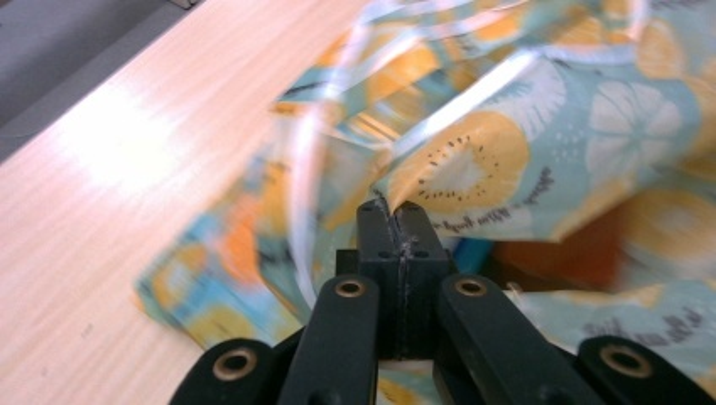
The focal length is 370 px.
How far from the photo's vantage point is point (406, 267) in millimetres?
78

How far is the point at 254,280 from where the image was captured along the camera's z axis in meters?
0.24

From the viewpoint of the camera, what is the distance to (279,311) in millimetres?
230

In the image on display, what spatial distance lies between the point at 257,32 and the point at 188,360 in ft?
1.01

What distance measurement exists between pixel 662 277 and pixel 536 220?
13.4cm

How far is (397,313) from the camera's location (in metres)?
0.08

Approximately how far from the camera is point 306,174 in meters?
0.14

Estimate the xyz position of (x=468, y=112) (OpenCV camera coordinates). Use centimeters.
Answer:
(3.7, -3.0, 12.3)

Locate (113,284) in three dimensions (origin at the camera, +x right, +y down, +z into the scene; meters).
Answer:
(-0.176, 0.059, 0.262)

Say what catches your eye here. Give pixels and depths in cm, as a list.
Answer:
- bag [471, 159]: 11.5 cm

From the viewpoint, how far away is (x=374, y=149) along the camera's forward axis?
14.0 cm

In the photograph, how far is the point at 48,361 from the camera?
24.1 centimetres

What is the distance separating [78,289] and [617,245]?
1.164ft

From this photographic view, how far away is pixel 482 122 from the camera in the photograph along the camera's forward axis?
4.64 inches

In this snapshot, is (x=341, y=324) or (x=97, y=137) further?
(x=97, y=137)

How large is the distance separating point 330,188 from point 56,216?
28.7 centimetres

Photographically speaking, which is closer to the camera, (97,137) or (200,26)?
(97,137)

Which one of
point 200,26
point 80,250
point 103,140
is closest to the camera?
point 80,250
